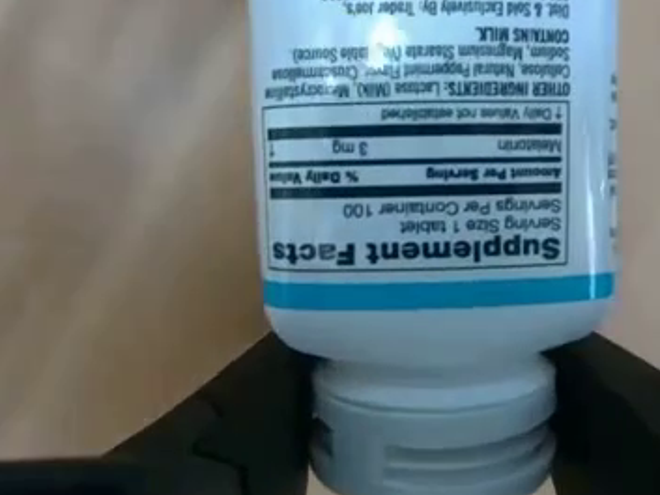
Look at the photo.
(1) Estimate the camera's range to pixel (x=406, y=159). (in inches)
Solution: roughly 2.8 in
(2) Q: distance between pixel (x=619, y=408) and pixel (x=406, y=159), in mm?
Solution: roughly 38 mm
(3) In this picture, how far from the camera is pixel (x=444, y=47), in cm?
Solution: roughly 6.8 cm
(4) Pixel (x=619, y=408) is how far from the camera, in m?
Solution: roughly 0.069 m
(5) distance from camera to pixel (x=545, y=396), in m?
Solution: roughly 0.080 m
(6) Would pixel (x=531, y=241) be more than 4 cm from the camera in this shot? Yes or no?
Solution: yes
